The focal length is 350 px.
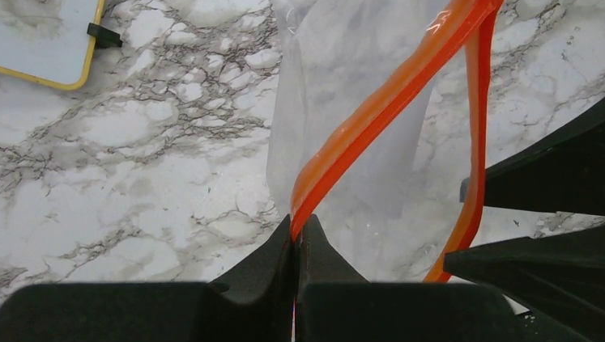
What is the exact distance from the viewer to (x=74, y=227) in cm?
41.4

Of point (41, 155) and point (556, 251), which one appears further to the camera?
point (41, 155)

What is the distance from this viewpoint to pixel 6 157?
16.85 inches

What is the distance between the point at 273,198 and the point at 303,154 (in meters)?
0.061

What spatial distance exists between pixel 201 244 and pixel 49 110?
245mm

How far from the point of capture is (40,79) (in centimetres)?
37.7

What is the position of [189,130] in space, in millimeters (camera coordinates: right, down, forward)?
(-131, -47, 412)

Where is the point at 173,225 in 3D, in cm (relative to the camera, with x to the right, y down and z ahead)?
(-14.6, 6.3, 40.4)

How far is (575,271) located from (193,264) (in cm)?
35.9

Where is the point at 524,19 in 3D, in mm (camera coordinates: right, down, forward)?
(252, -173, 388)

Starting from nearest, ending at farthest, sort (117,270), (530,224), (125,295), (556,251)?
(125,295)
(556,251)
(530,224)
(117,270)

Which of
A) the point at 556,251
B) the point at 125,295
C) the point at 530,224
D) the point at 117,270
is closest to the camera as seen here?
the point at 125,295

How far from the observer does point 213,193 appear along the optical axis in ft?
1.321

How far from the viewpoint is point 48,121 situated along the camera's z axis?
0.427m

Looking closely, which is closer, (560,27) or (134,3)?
(560,27)

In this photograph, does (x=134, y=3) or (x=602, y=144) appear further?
(x=134, y=3)

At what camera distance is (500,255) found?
0.467ft

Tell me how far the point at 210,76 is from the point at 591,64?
0.432 m

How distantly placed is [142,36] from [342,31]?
0.238 m

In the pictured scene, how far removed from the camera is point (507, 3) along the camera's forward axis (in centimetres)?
39.1

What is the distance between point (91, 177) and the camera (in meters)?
0.417

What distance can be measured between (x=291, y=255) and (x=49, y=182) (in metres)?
0.432

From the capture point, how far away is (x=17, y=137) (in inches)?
16.90
